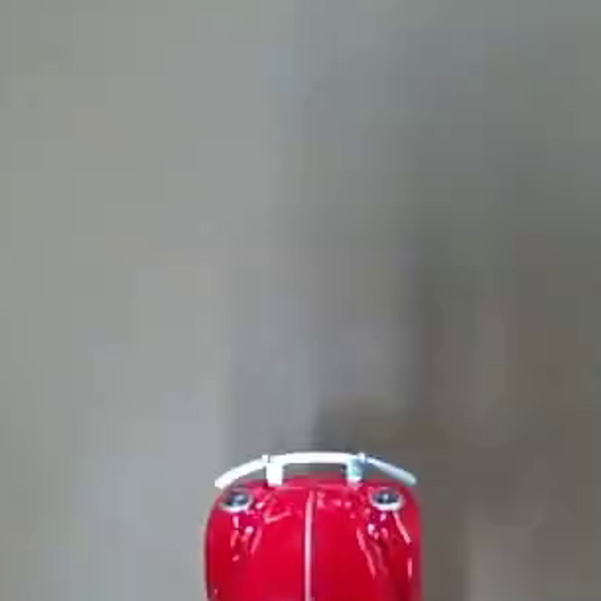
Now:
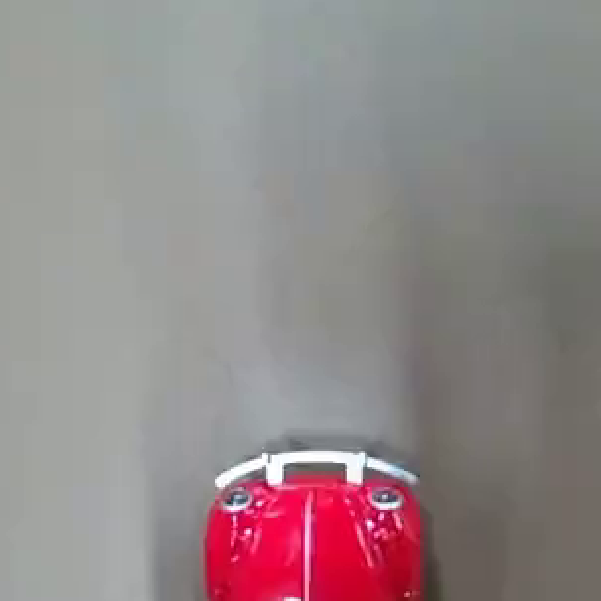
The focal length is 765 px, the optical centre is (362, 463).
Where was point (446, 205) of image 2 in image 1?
[553, 147]
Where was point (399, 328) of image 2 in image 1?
[511, 238]
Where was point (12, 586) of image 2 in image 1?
[198, 422]
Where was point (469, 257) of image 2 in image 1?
[568, 187]
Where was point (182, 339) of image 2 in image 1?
[345, 237]
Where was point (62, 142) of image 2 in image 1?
[261, 78]
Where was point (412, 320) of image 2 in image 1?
[522, 232]
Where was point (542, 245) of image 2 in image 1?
out of view
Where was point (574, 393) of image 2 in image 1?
out of view
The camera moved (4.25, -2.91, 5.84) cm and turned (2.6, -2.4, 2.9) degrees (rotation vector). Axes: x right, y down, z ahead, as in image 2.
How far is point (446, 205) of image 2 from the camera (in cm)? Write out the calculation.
Same point in image 1: (553, 147)
Lens distortion: small
Corrected for the turn = (553, 147) rotated by (-2.6, 2.4, -2.9) degrees = (568, 174)
Shift in x = 568 − 446 = 122 px
Pixels from centre = 568 − 362 = 206 px
Depth = (focal length × move right − pixels from centre × move ahead) / shift = (765 × 4.25 − 206 × 5.84) / 122 = (3251.25 − 1203.04) / 122 = 2048.21 / 122 = 16.8 cm
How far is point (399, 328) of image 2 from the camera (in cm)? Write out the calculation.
Same point in image 1: (511, 238)
Lens distortion: small
Corrected for the turn = (511, 238) rotated by (-2.6, 2.4, -2.9) degrees = (532, 265)
Shift in x = 532 − 399 = 133 px
Pixels from centre = 532 − 362 = 170 px
Depth = (focal length × move right − pixels from centre × move ahead) / shift = (765 × 4.25 − 170 × 5.84) / 133 = (3251.25 − 992.8) / 133 = 2258.45 / 133 = 17.0 cm
